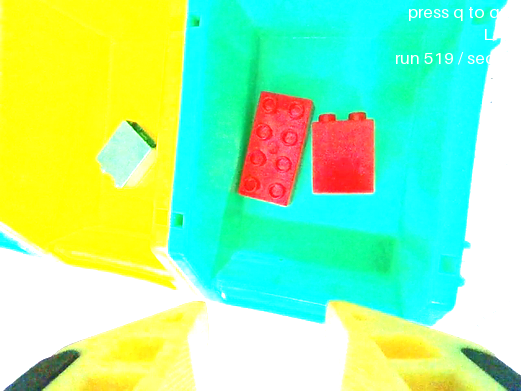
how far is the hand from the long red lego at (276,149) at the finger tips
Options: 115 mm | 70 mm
115 mm
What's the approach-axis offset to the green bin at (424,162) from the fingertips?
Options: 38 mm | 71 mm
71 mm
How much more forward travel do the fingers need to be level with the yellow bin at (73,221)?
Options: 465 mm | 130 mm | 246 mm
130 mm
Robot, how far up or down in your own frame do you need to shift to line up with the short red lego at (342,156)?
Up by 18 mm
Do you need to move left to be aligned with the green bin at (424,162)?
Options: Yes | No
No
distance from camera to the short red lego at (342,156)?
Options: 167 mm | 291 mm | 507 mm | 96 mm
167 mm
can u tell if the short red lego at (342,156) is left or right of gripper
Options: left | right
right
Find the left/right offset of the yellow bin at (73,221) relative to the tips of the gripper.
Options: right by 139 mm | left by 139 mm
left by 139 mm
